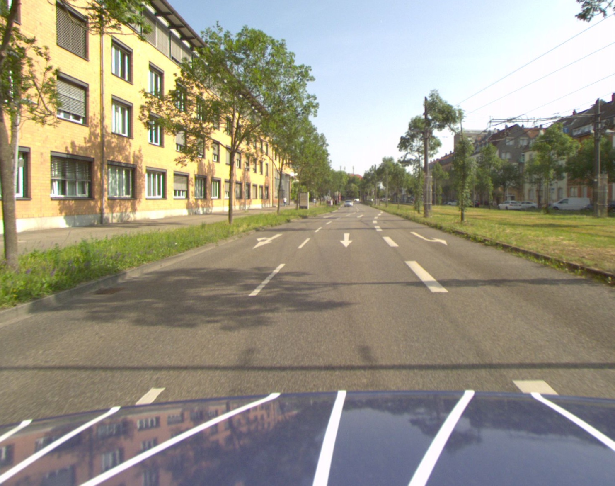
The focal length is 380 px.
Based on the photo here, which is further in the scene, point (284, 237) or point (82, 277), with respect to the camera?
point (284, 237)

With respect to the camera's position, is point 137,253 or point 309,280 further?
point 137,253

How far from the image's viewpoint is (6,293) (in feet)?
21.6

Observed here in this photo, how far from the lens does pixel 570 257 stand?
8126mm

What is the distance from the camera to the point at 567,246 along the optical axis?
977 cm

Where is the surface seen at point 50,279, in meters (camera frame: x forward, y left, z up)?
(6.42, 3.97, -0.53)

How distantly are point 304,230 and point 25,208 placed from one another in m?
11.6

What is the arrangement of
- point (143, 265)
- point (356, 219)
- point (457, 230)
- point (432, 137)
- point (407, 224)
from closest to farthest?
point (143, 265) → point (457, 230) → point (407, 224) → point (432, 137) → point (356, 219)

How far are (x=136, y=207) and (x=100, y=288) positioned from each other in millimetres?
17081

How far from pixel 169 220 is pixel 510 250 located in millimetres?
20905

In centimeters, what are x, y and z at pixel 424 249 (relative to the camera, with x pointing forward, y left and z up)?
(1153, -370, -18)

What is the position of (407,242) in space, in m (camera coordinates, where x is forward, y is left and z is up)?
(13.29, -3.66, 0.03)

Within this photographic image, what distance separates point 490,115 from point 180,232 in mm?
21257

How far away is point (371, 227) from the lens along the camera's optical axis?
65.0 feet

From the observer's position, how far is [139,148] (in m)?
23.2

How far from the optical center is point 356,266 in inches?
366

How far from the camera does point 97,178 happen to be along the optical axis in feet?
64.6

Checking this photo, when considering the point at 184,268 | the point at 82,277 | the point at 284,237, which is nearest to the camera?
the point at 82,277

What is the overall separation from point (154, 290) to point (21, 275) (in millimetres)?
2251

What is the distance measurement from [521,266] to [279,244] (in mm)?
8294

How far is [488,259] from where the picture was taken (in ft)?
30.4

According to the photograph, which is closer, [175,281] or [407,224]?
[175,281]

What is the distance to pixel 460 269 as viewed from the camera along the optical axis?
8.28 m
